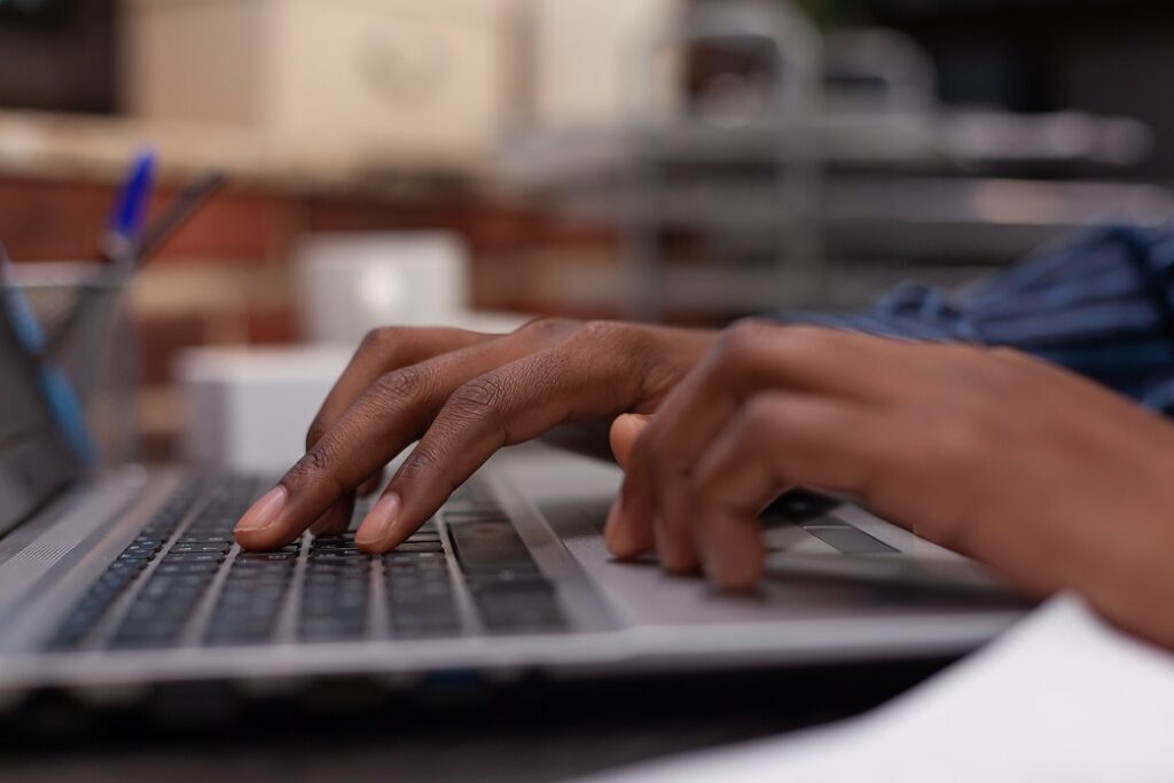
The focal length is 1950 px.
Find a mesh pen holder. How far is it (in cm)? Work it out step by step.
Pixel: (89, 346)
Endpoints: (59, 261), (130, 461)
Span in the image = sqrt((130 - 59)**2 + (461 - 261)**2) = 212 px
Actual span ~ 7.8 cm
Distance = focal length * actual span / span in the image = 1950 * 7.8 / 212 = 71.7 cm
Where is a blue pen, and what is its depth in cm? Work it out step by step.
Pixel: (131, 208)
Endpoints: (114, 259), (149, 149)
Span in the image = sqrt((149 - 114)**2 + (259 - 149)**2) = 115 px
Actual span ~ 4.2 cm
Distance = focal length * actual span / span in the image = 1950 * 4.2 / 115 = 71.2 cm
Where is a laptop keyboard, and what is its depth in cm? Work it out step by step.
Pixel: (310, 581)
Endpoints: (81, 599), (553, 585)
Span in the image = sqrt((553 - 81)**2 + (599 - 585)**2) = 472 px
Actual span ~ 11.0 cm
Distance = focal length * actual span / span in the image = 1950 * 11.0 / 472 = 45.4 cm
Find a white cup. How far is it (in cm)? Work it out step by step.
Pixel: (382, 282)
Endpoints: (302, 290), (469, 274)
Span in the image = sqrt((469 - 302)**2 + (290 - 274)**2) = 168 px
Actual span ~ 7.9 cm
Distance = focal length * actual span / span in the image = 1950 * 7.9 / 168 = 91.7 cm
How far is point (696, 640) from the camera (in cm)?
41.5
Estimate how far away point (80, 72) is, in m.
1.218
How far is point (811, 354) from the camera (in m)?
0.444
